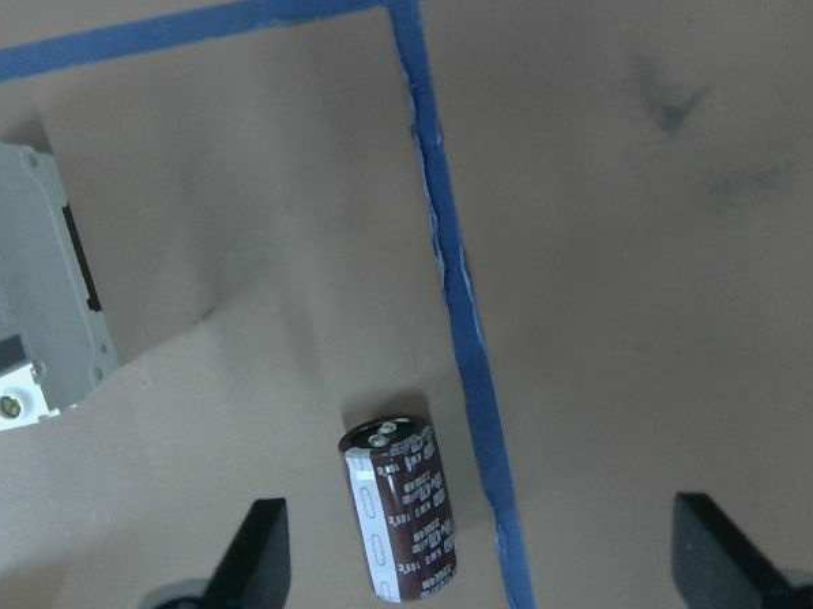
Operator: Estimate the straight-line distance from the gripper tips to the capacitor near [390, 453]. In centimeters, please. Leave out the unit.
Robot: 3.7
